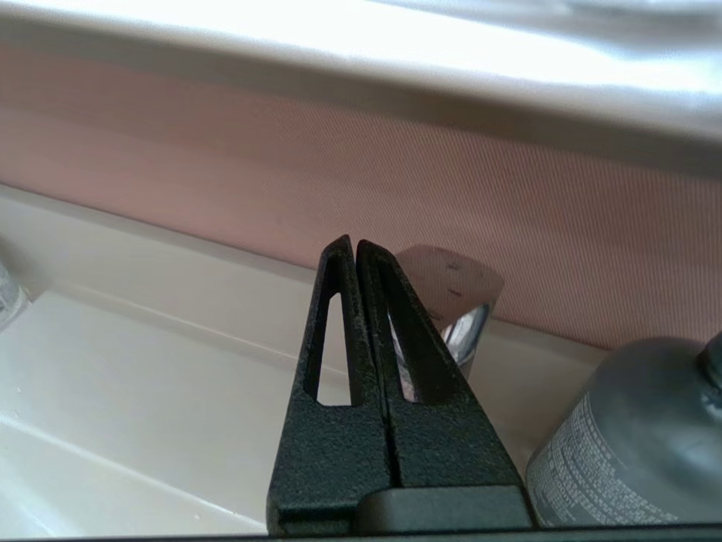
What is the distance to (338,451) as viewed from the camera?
0.074m

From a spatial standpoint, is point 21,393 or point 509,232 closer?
point 509,232

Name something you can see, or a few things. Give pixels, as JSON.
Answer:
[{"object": "chrome faucet", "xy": [457, 300]}]

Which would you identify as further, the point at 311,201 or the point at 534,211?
the point at 311,201

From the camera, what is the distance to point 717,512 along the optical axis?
0.188 meters

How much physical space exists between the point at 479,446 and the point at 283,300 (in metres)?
0.249

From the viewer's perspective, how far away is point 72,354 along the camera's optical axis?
1.132 feet

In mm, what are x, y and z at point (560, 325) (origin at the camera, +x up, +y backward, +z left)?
(-30, -275, -110)

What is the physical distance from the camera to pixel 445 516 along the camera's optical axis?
0.064 meters

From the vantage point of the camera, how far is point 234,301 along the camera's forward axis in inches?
12.98

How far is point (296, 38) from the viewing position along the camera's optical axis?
0.112 m

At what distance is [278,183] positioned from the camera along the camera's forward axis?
27.1 cm

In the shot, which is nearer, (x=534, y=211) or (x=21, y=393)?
(x=534, y=211)

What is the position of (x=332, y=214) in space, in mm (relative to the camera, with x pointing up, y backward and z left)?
(32, -275, 17)

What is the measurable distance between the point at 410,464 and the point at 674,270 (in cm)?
21.5

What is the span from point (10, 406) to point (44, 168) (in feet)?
0.551

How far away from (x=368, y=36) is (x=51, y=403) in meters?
0.336

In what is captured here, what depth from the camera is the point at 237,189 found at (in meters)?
0.284
